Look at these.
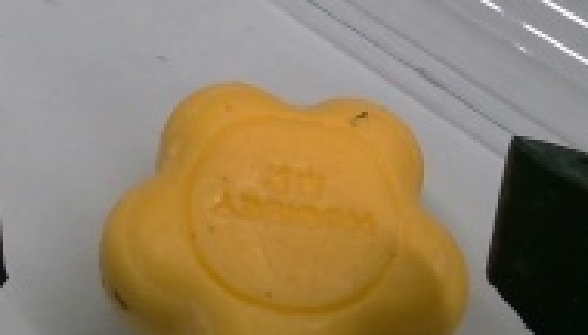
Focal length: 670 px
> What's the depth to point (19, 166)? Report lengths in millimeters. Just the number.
149
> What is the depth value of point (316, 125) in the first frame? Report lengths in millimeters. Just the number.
126
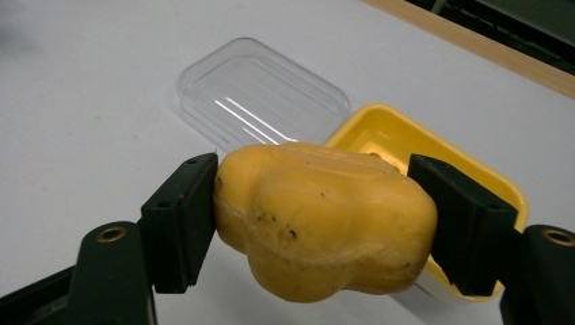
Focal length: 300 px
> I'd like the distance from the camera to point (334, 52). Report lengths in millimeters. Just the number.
309
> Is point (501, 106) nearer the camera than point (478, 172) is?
nope
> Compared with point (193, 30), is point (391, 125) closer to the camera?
yep
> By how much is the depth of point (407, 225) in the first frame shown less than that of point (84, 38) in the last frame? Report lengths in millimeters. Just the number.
158
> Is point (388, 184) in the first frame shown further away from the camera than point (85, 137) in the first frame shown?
nope
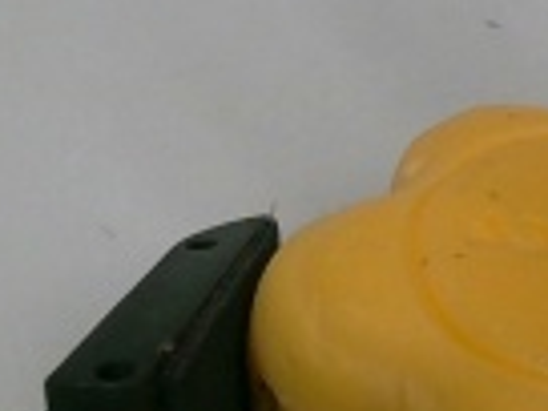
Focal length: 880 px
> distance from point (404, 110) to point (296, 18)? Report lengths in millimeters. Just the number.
24
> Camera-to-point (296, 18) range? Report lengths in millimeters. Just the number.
144
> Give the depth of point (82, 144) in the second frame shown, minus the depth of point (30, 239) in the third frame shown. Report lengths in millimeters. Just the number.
83
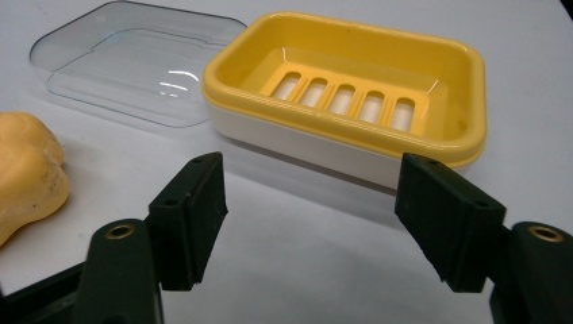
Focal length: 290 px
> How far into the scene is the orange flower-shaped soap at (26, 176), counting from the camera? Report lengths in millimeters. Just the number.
112
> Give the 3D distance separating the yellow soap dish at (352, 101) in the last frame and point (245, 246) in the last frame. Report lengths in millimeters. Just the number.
101
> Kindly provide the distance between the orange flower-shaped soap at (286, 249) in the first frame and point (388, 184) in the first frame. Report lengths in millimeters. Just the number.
23
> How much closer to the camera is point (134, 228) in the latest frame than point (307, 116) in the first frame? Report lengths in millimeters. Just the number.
62
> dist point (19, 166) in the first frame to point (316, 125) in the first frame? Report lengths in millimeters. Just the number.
72
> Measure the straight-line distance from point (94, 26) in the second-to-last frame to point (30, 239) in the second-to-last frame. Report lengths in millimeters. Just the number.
37
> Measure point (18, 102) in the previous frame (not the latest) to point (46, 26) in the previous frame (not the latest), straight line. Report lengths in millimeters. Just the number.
14
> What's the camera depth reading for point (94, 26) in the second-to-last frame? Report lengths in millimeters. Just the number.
149
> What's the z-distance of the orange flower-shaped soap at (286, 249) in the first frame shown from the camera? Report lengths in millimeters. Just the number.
111
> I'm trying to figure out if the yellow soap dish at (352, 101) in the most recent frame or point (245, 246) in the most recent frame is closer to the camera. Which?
point (245, 246) in the most recent frame
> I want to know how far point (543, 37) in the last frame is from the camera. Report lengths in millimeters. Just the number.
239
